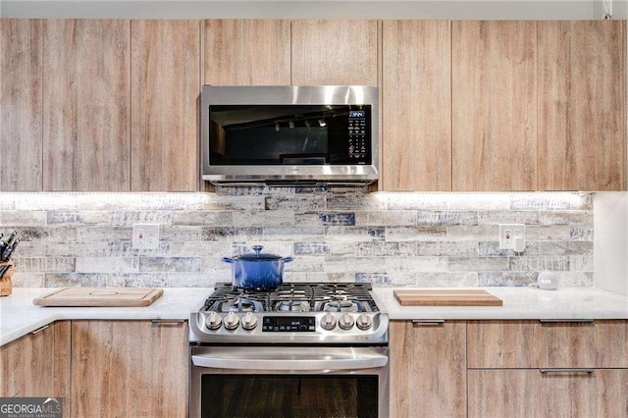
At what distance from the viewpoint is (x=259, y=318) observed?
1.81 metres

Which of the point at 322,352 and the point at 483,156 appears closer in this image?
the point at 322,352

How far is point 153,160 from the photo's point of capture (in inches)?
84.2

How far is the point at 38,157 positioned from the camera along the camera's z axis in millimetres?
2125

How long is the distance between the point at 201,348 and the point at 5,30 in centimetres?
174

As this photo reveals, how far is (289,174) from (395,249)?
0.77 metres

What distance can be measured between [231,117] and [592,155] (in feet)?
5.60

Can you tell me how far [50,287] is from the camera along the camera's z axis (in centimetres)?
242

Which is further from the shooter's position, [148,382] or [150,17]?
[150,17]

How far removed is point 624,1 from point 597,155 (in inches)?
32.7

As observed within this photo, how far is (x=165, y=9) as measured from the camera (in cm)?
250

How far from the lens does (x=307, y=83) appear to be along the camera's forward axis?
84.8 inches

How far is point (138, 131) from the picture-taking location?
2.13m

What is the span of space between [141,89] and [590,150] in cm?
214

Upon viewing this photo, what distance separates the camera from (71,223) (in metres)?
2.44

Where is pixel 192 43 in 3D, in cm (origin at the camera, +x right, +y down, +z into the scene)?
(-57, -78, 214)

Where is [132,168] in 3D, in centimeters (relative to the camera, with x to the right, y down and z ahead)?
(-85, -19, 213)

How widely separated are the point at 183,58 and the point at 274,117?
525 mm

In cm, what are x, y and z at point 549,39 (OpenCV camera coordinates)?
(111, -80, 214)

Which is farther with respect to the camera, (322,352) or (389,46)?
(389,46)

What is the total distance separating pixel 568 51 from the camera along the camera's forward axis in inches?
84.0
